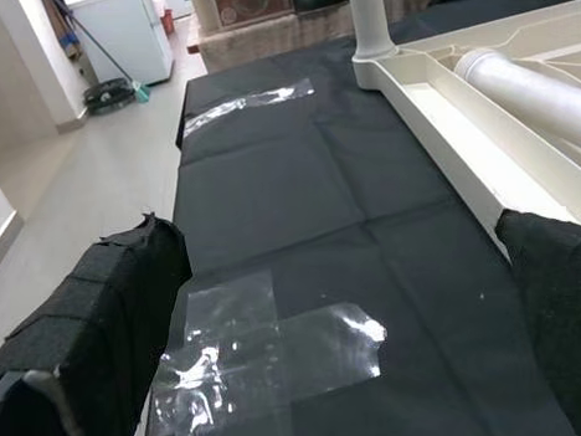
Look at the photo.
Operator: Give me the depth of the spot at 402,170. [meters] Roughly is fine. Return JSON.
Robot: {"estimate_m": 0.38}
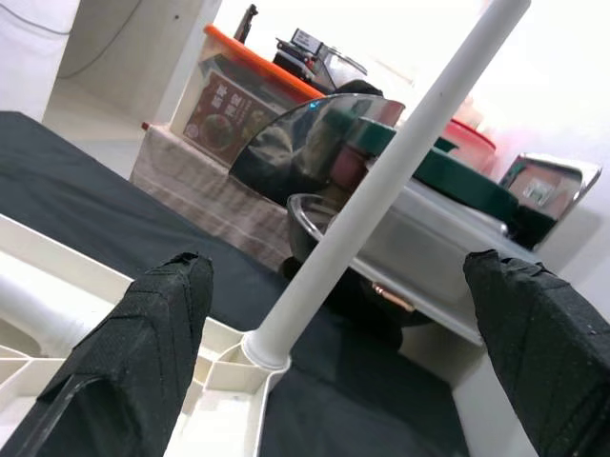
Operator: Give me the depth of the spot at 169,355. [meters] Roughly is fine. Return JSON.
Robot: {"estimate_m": 0.08}
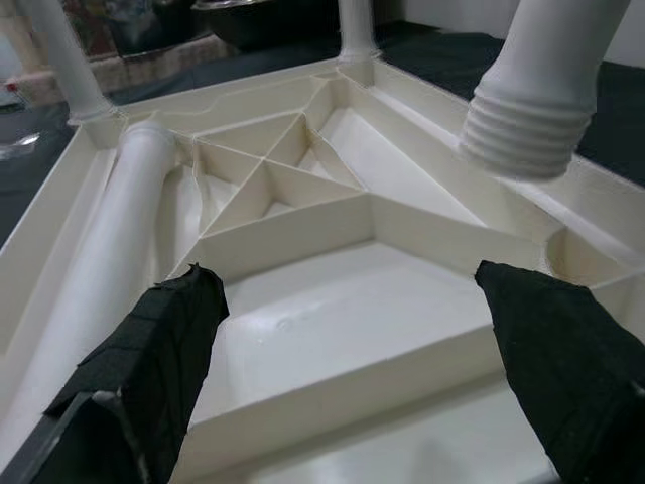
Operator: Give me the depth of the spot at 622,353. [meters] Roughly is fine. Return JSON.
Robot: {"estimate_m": 0.06}
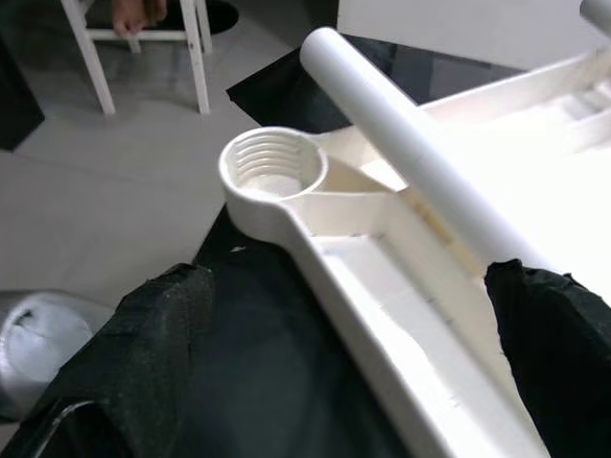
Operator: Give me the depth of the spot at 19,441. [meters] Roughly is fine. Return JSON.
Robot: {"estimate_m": 0.05}
